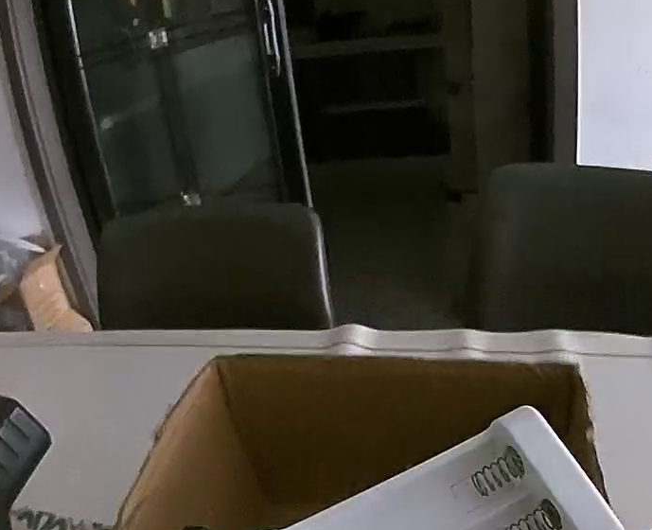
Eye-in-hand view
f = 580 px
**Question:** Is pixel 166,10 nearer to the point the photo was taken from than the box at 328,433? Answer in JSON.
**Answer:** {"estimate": false}

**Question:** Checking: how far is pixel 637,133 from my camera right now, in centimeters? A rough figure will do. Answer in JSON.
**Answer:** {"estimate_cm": 122}

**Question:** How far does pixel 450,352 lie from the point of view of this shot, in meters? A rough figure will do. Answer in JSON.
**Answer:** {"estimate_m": 0.59}

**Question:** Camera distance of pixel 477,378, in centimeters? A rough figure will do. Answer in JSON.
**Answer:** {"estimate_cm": 32}

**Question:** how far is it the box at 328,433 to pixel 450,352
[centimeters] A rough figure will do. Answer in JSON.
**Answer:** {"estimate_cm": 25}

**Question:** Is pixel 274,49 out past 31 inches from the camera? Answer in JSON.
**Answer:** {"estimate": true}

